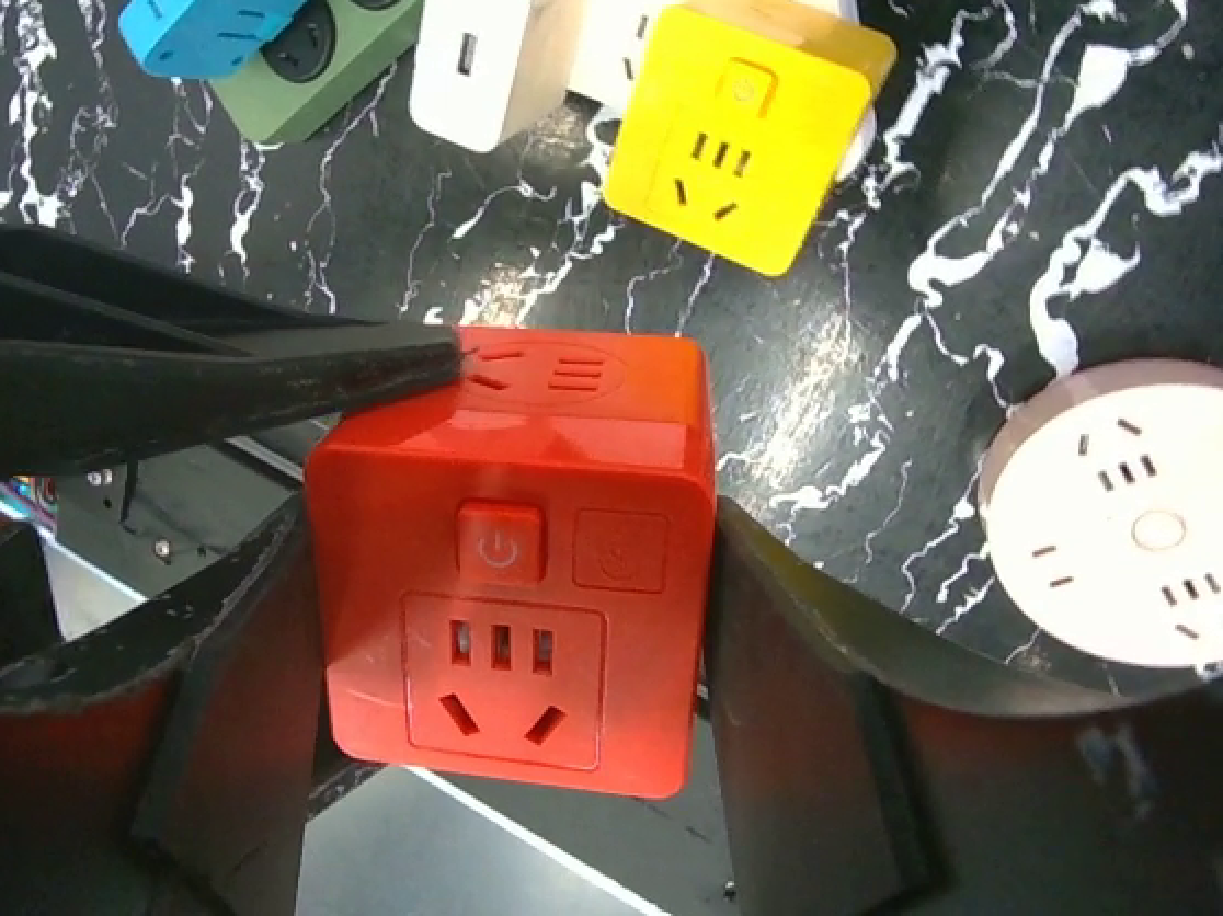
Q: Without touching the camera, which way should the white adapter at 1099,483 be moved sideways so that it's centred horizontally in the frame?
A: left
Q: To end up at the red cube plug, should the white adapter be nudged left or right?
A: left
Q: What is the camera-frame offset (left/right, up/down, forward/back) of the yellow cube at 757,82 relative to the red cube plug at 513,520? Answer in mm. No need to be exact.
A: right 60mm, up 98mm, forward 102mm
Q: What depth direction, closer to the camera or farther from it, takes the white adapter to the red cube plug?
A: closer
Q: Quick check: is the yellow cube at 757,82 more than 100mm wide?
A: no
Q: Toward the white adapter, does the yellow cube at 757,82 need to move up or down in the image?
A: down
